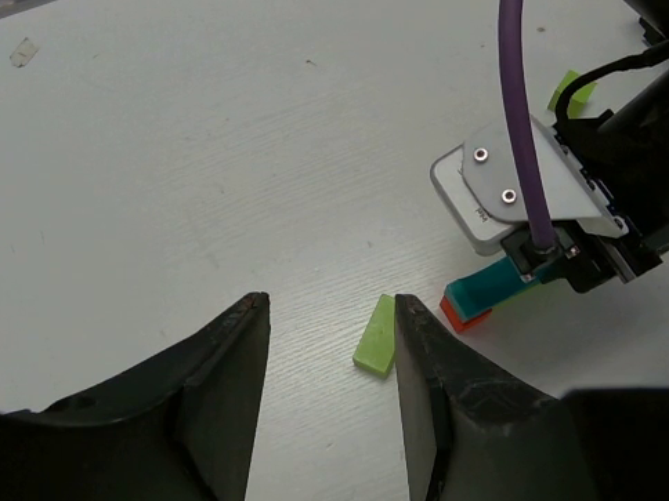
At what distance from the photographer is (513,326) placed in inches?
15.13

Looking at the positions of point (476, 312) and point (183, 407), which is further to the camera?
point (476, 312)

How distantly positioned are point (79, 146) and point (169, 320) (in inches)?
7.01

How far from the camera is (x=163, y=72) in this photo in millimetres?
483

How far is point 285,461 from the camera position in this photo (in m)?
0.365

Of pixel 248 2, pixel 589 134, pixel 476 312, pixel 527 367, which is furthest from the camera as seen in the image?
pixel 248 2

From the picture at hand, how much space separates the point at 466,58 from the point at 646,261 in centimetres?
28.4

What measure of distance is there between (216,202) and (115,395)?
36.6 cm

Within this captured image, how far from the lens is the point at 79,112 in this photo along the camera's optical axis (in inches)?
18.69

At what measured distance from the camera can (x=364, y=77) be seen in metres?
0.467

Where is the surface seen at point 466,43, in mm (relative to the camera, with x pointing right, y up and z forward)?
(117, 183, 472)

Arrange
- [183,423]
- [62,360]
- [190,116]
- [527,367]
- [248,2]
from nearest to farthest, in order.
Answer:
[183,423] < [527,367] < [62,360] < [190,116] < [248,2]

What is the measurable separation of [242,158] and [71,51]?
203 millimetres

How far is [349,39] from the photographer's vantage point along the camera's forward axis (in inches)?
19.00

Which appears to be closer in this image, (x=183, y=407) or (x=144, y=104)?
(x=183, y=407)

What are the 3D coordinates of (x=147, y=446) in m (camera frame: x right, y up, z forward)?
(-0.022, -0.023, 0.064)

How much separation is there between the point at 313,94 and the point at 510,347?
0.858 feet

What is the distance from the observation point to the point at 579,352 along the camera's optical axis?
0.374 metres

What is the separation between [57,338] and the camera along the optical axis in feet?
1.329

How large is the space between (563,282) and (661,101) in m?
0.188

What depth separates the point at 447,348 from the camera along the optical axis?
10.0 cm

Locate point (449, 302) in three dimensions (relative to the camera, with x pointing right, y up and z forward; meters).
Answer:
(0.079, -0.036, 0.368)

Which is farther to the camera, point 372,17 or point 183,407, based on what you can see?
point 372,17
